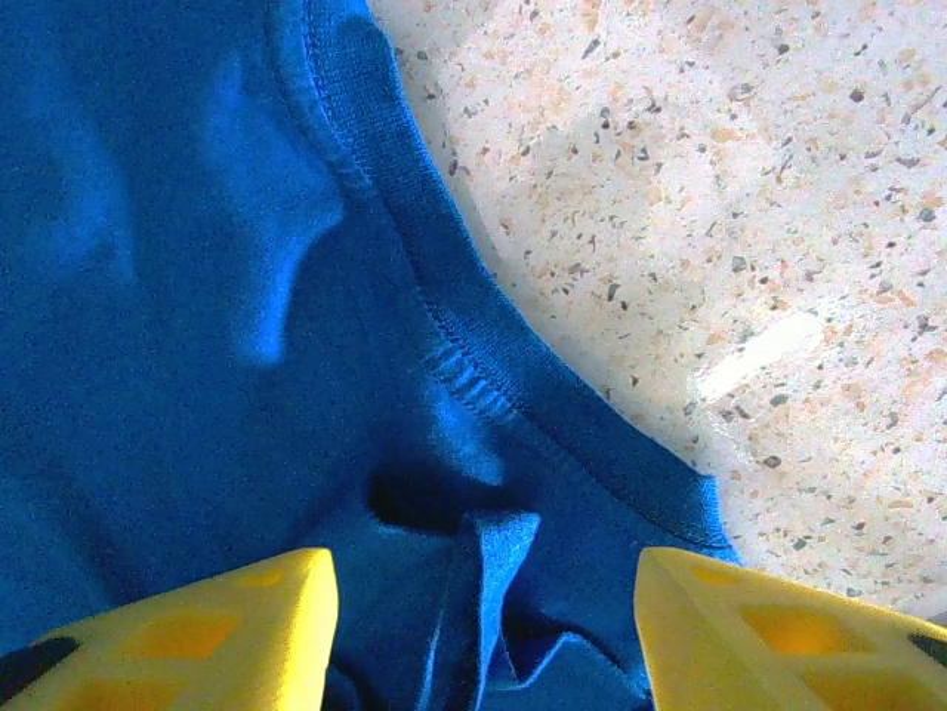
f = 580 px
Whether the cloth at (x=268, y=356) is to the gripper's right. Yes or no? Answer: no
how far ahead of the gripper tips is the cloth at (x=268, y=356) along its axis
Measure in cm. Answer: 6.4 cm
